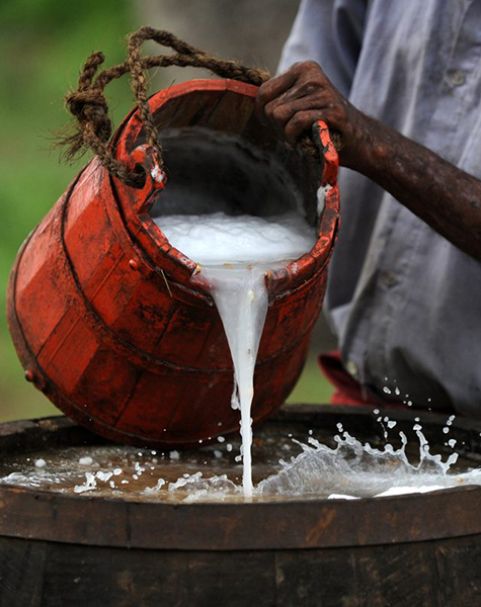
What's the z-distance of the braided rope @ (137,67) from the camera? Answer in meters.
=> 1.49 meters
